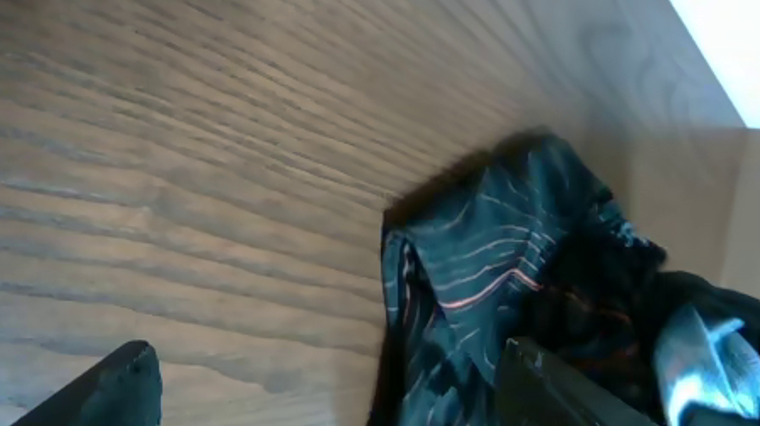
Query: Is the separation between the cloth at (x=522, y=259) and the tool tip below 42 centimetres? Return JSON.
Result: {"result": true}
